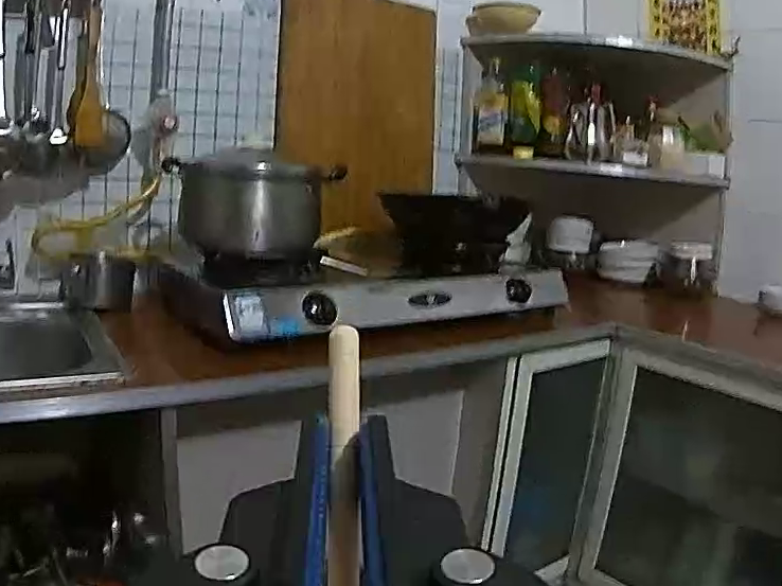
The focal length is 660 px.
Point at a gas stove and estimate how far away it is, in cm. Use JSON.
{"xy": [238, 303], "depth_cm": 90.7}
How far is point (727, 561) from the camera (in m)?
1.05
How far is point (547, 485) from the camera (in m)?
1.26
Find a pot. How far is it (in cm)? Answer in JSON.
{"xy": [245, 202], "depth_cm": 104.0}
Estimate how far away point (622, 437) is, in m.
1.25
